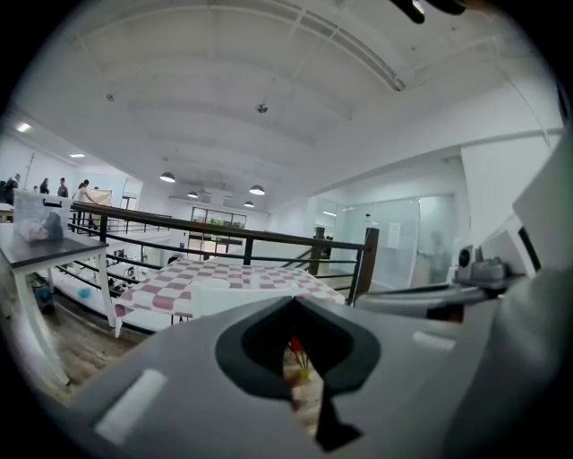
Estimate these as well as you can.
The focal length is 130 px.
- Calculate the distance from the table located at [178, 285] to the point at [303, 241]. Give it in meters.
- Around 1.001 m.
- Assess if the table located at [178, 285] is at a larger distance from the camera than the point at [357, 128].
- No.
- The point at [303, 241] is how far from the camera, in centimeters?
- Around 125.2 cm.
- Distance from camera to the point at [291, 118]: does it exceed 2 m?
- Yes.
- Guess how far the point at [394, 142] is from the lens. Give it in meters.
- Around 1.452 m.
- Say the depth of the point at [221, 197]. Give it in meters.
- Around 5.498 m.
